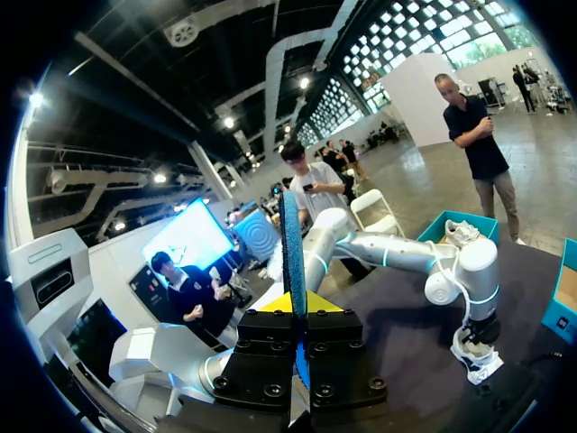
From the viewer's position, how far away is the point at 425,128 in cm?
450.0

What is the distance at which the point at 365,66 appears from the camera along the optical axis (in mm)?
4710

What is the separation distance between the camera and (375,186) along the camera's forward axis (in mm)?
4544

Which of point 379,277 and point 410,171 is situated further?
point 410,171

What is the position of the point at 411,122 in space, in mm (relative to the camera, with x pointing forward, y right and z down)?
(4849, 3625, -3272)

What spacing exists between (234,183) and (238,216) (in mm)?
3912

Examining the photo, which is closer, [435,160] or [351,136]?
[435,160]

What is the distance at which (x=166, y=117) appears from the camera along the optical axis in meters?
3.177

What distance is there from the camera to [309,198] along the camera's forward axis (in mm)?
1733

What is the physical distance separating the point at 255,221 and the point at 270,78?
13.570ft

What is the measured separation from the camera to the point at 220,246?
74.46 inches

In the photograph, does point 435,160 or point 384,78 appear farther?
point 384,78

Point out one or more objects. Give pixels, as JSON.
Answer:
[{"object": "insole", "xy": [290, 262]}]

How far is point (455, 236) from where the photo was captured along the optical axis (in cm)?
71.8

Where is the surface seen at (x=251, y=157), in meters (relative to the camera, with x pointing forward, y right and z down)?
(6.813, -1.887, -2.463)

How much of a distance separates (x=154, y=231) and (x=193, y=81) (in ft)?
11.576

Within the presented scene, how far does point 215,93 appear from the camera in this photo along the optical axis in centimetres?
371.8

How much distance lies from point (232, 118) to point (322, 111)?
3.653 metres
